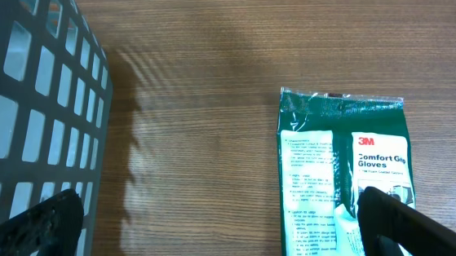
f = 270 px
Prompt: How far is the dark grid-walled basket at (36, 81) from the tool's pointing line, up or down, in the wrist camera image?
Response: Around 23 mm up, I think.

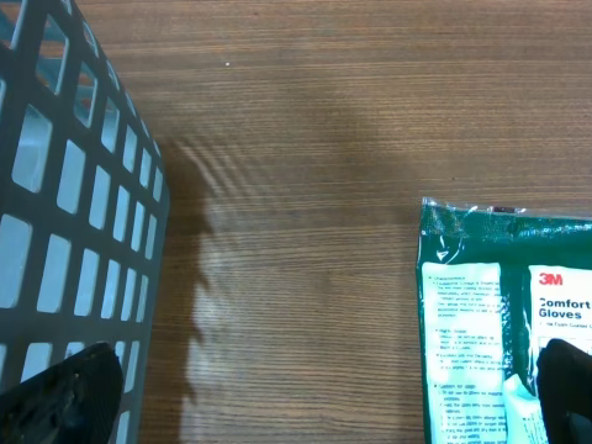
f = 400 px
Prompt: How far is the dark grid-walled basket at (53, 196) from the tool's pointing line, up or down, in the wrist camera image?
Response: Around 18 mm up, I think.

